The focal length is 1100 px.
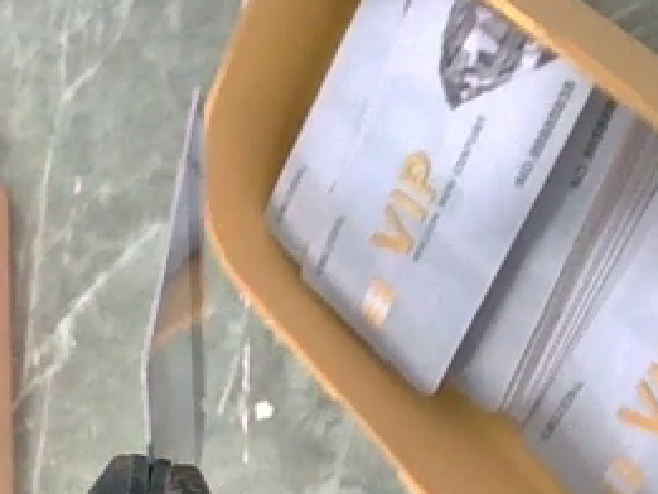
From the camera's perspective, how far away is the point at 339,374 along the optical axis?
10.82 inches

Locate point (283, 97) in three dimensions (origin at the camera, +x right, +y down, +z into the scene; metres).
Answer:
(-0.013, -0.040, 0.300)

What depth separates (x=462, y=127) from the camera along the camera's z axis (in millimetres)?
259

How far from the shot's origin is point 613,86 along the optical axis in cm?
21.7

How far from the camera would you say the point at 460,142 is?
26.0cm

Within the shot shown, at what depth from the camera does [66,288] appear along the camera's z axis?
43.6 cm

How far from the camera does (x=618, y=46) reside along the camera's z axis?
236 mm

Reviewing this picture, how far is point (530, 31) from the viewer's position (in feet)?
0.74

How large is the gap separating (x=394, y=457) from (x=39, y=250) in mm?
241

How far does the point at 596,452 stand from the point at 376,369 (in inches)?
2.25

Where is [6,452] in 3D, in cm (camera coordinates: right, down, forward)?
(-14.6, 9.3, 47.6)

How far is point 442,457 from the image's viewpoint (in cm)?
26.4

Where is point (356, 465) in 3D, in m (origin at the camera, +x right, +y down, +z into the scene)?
(0.008, 0.066, 0.327)

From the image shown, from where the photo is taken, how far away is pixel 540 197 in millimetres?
248
